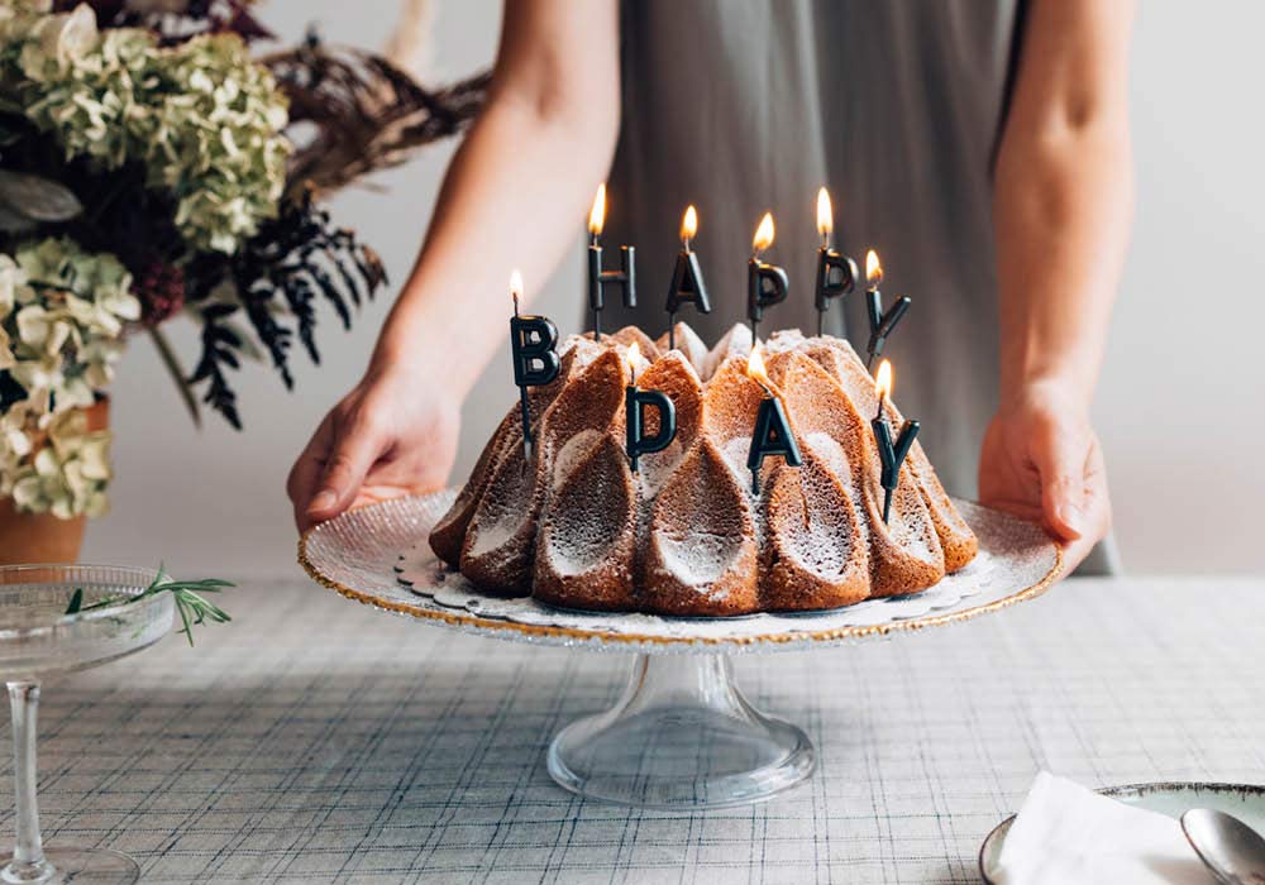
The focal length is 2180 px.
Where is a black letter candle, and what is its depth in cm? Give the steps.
Position in the image: (530, 357)
Edge pixels: (515, 271), (530, 458)
Size in pixels = sqrt((530 - 515)^2 + (458 - 271)^2) = 188 px
Actual size: about 8.2 cm
Distance = focal length * actual size / size in pixels = 2180 * 8.2 / 188 = 95.1 cm
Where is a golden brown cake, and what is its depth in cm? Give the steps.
Position in the image: (700, 487)
Edge pixels: (464, 491), (946, 494)
Size in pixels = sqrt((946 - 464)^2 + (494 - 491)^2) = 482 px
Actual size: about 20.5 cm
Distance = focal length * actual size / size in pixels = 2180 * 20.5 / 482 = 92.7 cm
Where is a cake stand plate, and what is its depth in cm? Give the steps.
Position in the image: (672, 661)
Edge pixels: (299, 560), (1039, 592)
Size in pixels = sqrt((1039 - 299)^2 + (592 - 560)^2) = 741 px
Actual size: about 32.0 cm
Distance = focal length * actual size / size in pixels = 2180 * 32.0 / 741 = 94.1 cm
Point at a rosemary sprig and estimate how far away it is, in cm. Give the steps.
Position in the image: (178, 592)
Edge pixels: (71, 598), (233, 585)
Size in pixels = sqrt((233 - 71)^2 + (598 - 585)^2) = 163 px
Actual size: about 6.4 cm
Distance = focal length * actual size / size in pixels = 2180 * 6.4 / 163 = 85.6 cm
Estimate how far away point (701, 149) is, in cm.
137.7
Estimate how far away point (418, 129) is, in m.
1.206
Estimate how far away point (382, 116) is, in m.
1.202
